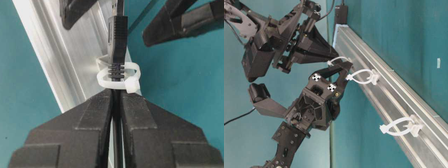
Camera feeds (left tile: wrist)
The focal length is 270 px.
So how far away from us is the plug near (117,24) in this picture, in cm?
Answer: Looks like 14.1 cm.
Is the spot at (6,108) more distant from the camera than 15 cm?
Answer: yes
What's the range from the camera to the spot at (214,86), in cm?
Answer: Depth: 25.8 cm.
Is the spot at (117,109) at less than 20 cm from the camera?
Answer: yes
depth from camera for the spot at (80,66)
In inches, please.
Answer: I'd say 7.7 in.
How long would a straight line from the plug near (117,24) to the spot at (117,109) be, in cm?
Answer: Roughly 4.7 cm.
